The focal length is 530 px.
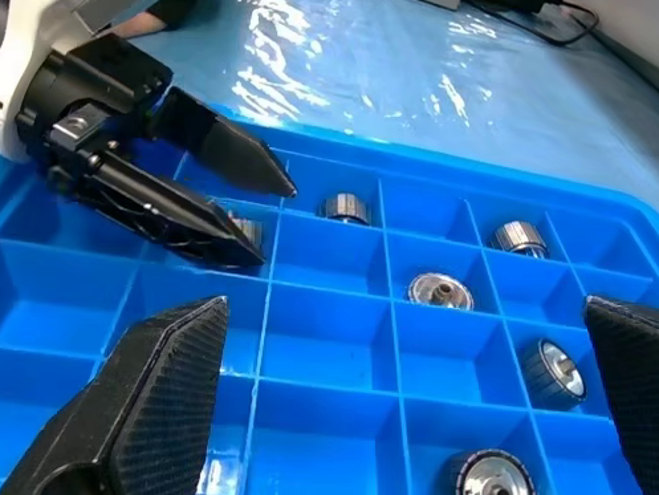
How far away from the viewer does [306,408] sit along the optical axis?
0.20m

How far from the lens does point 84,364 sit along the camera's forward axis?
0.603ft

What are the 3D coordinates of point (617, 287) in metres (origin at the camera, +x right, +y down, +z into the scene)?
(0.166, 0.023, 0.293)

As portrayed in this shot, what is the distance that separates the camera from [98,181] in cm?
19.7

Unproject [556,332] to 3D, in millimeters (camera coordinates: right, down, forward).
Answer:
(110, 41, 246)

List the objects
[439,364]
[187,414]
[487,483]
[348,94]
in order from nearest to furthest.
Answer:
[187,414] < [487,483] < [439,364] < [348,94]

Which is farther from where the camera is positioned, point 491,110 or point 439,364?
point 491,110

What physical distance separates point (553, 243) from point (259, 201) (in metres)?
0.17

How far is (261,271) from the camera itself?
0.806 ft

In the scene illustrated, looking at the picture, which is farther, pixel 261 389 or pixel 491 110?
pixel 491 110

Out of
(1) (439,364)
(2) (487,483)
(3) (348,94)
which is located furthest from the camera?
(3) (348,94)

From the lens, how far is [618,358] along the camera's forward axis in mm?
87

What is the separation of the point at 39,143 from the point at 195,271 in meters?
0.07

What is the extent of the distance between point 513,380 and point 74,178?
0.20 m

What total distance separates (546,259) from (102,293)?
0.24 m

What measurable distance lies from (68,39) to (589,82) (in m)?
0.69

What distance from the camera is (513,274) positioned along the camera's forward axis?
28.6 cm

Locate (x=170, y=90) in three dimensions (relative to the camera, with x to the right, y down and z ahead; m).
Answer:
(-0.074, -0.073, 0.248)

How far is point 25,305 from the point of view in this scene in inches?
8.84

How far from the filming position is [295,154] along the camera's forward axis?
0.960ft

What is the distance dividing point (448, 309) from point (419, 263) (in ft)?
0.16

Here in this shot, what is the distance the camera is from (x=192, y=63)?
47.6 centimetres
